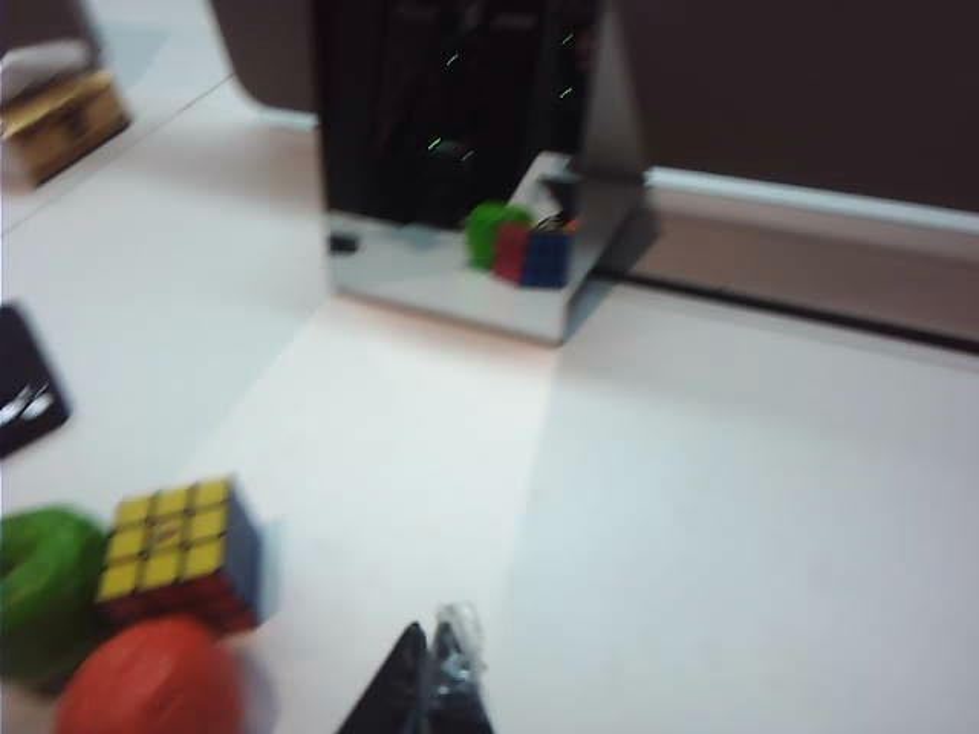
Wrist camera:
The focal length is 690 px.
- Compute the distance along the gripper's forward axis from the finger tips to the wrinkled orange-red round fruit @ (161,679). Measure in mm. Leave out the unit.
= 107
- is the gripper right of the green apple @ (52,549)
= yes
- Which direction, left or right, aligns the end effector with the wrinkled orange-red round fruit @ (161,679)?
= left
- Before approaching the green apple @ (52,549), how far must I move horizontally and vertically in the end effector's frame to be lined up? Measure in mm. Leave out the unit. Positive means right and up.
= [-203, -163]
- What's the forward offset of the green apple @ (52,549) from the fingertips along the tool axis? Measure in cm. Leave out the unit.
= 16.7
